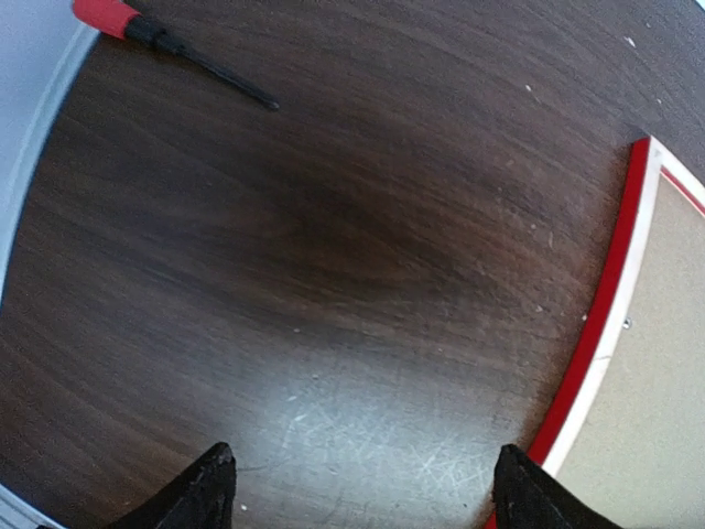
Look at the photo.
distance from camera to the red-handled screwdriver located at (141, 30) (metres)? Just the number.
0.159

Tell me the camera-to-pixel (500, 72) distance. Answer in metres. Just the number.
0.199

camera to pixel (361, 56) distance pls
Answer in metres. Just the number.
0.188

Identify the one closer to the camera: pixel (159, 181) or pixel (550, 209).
pixel (159, 181)

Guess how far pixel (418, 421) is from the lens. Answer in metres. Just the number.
0.201

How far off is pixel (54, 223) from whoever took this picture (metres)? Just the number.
0.171

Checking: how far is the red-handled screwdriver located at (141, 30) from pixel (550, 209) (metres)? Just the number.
0.271

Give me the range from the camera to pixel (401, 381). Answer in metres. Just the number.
0.198

